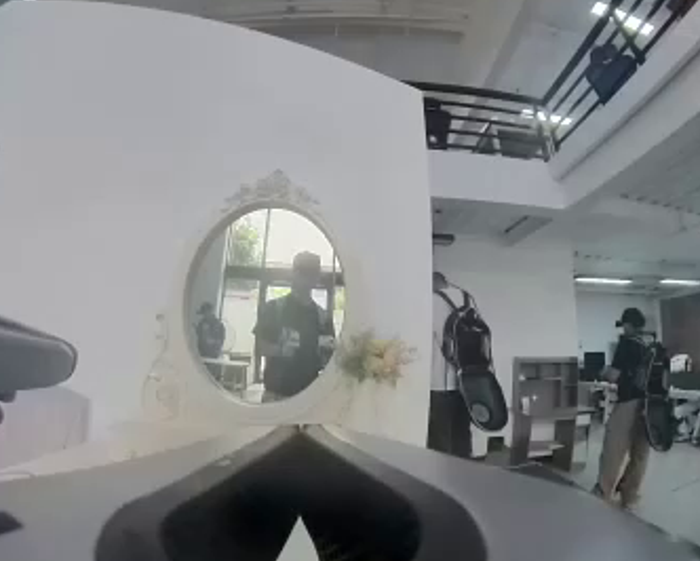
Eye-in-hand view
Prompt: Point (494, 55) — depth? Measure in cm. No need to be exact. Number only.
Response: 362

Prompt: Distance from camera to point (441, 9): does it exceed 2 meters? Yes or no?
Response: yes

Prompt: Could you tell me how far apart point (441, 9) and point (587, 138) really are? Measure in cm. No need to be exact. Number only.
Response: 347

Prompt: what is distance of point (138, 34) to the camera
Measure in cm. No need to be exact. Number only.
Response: 99

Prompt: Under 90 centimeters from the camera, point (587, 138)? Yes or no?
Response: no

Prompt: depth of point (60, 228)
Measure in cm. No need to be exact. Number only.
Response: 79

